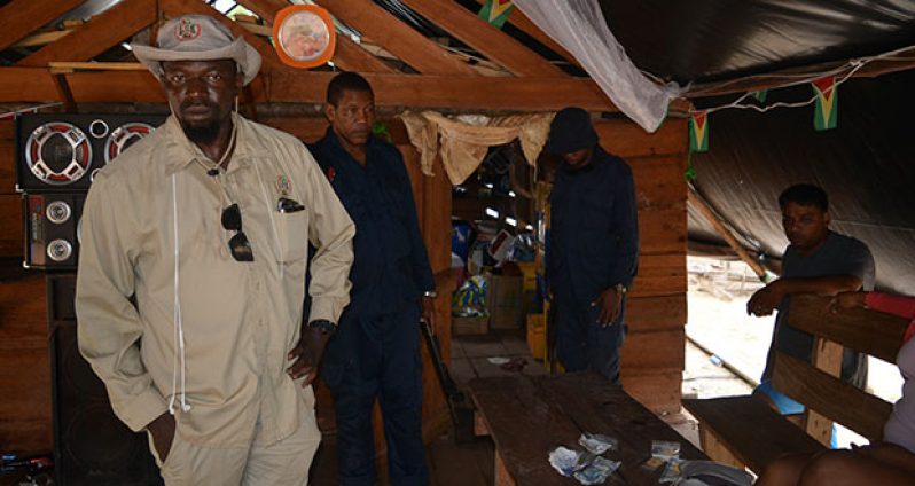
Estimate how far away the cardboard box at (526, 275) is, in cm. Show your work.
Opposite edges: (525, 261), (525, 290)
True span ≈ 33.7 cm
Span in the image = 290 - 261 = 29 px
Focal length ≈ 620 px
Depth = focal length × true span / span in the image = 620 × 33.7 / 29 = 720.5 cm
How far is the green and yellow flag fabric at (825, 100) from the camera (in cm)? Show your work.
Opposite edges: (825, 76), (827, 130)
True span ≈ 26.7 cm
Span in the image = √((827 - 825)² + (130 - 76)²) = 54 px
Depth = focal length × true span / span in the image = 620 × 26.7 / 54 = 306.6 cm
